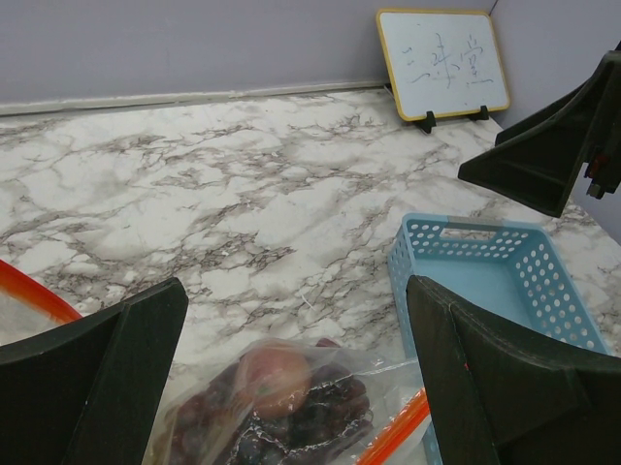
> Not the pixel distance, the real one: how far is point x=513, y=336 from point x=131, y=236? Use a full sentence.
Between point x=513, y=336 and point x=131, y=236, the distance is 46.7 cm.
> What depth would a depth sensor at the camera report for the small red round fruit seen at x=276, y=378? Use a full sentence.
Seen from the camera, the small red round fruit seen at x=276, y=378 lies at a depth of 25.7 cm.
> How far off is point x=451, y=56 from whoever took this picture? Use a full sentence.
From the lens, point x=451, y=56 is about 75.5 cm away.
